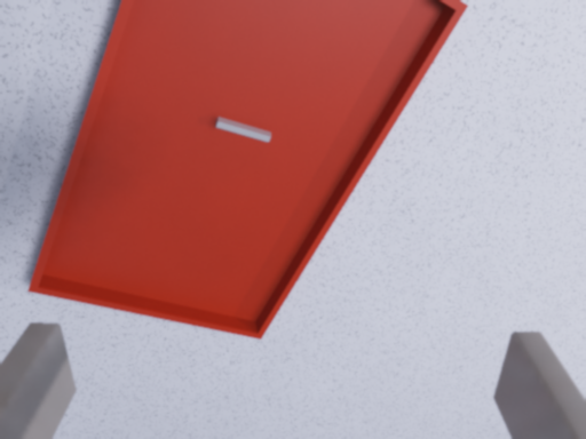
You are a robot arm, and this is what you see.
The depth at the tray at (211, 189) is 36.6cm.
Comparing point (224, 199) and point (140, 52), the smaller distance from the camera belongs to point (140, 52).
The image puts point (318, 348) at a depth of 49.1cm.
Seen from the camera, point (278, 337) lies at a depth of 47.1cm.
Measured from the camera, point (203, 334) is 44.9cm away.
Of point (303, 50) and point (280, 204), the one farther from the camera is point (280, 204).
